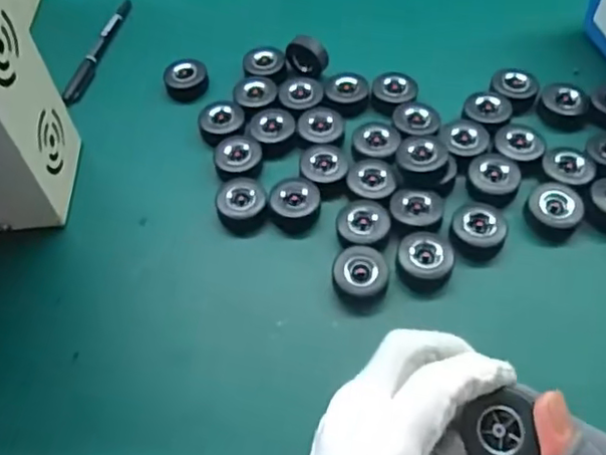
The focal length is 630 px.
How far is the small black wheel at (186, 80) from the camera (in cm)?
55.9
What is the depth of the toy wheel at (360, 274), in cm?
42.5
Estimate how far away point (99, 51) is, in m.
0.59
